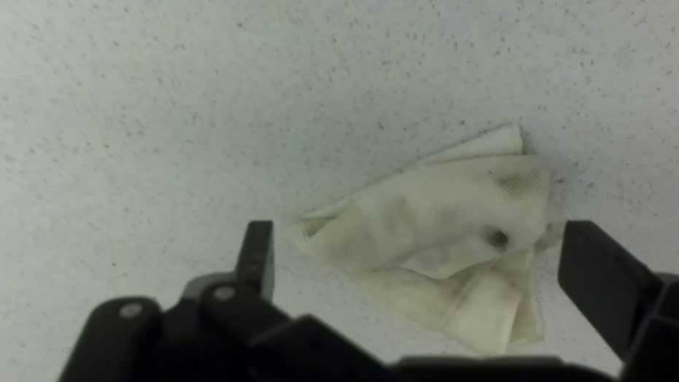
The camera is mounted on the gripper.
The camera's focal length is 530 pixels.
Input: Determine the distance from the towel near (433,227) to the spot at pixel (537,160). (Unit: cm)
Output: 7.8
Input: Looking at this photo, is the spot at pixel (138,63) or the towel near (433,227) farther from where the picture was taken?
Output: towel near (433,227)
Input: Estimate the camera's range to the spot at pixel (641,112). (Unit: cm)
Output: 33.4
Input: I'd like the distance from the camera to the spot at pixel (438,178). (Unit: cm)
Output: 32.4
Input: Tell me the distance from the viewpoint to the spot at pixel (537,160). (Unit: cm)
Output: 33.8
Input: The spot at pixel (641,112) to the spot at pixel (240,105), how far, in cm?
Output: 24.2
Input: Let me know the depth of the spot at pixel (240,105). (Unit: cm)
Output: 30.3
